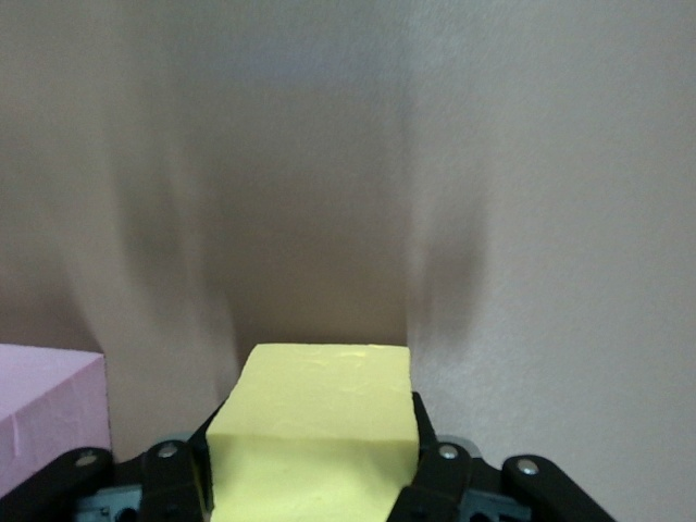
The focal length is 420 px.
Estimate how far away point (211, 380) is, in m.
0.183
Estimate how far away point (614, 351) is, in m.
0.164
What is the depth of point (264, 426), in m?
0.122
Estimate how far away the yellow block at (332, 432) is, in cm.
12.0
